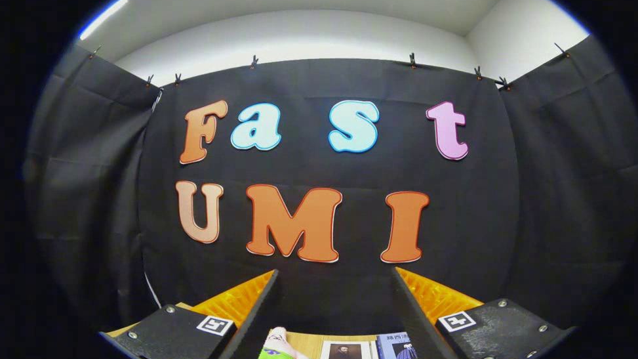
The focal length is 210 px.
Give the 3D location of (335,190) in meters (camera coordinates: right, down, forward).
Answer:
(0.061, 0.045, 0.806)

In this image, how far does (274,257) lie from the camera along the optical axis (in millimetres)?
781

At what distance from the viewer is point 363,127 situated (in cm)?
85.1

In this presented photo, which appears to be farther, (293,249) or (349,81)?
(349,81)

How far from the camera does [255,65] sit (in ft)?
3.33

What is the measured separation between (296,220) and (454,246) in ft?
2.16

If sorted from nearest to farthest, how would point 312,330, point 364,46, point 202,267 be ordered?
point 312,330, point 202,267, point 364,46

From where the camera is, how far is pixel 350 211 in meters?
0.79

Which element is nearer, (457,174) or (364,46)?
(457,174)

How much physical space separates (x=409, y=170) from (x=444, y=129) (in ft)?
0.96

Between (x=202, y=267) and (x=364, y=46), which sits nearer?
(x=202, y=267)

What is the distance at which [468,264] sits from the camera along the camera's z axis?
685 millimetres

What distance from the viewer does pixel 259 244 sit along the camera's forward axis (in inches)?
31.39

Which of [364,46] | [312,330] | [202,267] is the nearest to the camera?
[312,330]

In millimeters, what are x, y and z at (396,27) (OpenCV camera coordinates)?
(681, -1653, 1426)

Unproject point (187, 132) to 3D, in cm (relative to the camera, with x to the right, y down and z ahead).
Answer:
(-70.4, -28.6, 96.5)

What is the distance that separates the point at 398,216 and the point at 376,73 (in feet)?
2.55

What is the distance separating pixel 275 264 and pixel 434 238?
2.091 ft

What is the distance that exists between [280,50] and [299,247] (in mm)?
1599

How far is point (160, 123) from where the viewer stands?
1.02 meters

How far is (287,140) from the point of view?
2.868 feet

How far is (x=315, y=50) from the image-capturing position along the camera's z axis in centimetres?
137.1

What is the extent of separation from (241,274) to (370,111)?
3.168ft
